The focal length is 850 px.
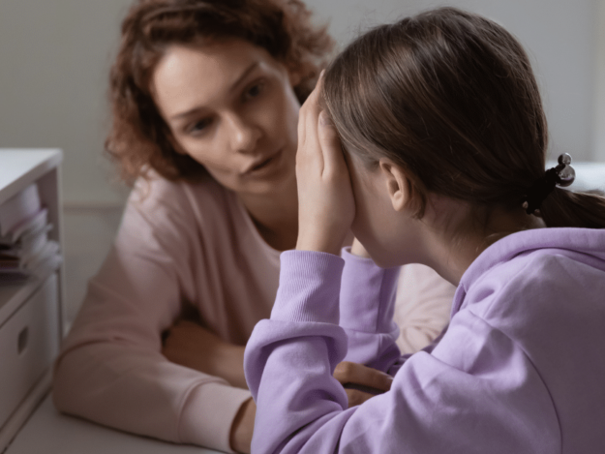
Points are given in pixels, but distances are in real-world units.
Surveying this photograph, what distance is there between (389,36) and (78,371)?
2.25 feet

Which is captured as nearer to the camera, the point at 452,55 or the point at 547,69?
the point at 452,55

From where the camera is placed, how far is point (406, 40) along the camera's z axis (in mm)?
817

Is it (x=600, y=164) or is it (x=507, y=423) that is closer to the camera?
(x=507, y=423)

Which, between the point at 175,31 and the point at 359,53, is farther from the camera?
the point at 175,31

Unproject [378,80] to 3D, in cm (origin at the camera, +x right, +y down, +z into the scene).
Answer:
(7, -14, 81)

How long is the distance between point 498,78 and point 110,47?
1215mm

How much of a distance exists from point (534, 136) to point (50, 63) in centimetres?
131

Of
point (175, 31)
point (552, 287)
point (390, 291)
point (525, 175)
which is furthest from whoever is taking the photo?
point (175, 31)

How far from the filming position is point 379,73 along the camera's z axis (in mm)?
816

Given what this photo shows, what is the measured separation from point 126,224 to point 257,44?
1.22 feet

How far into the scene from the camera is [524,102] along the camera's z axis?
0.81 metres

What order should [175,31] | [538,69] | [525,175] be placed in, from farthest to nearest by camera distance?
[538,69] → [175,31] → [525,175]

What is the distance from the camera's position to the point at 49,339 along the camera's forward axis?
4.58 ft

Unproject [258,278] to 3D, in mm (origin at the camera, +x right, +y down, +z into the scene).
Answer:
(-75, 88, 1462)

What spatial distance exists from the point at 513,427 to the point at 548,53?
1302 mm

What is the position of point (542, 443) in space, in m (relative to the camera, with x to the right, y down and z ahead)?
(0.19, 0.17, 0.68)

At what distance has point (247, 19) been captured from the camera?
1.34 meters

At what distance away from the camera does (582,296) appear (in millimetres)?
691

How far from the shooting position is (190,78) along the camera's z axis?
1303 millimetres

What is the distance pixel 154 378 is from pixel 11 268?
10.6 inches

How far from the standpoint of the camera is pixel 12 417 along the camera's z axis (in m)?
1.19

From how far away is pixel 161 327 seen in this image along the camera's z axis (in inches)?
53.6
